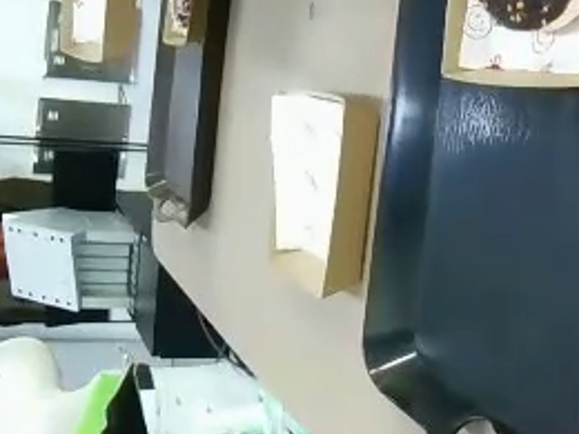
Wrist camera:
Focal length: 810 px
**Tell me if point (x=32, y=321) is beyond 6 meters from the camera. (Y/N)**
N

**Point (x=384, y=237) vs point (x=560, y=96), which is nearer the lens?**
point (x=560, y=96)

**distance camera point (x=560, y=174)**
roughly 0.376 meters

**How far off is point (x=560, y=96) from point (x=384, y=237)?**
roughly 0.158 meters

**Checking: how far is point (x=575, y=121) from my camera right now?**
roughly 0.366 meters

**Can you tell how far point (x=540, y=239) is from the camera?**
roughly 0.389 meters

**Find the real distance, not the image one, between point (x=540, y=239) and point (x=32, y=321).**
roughly 4.230 meters

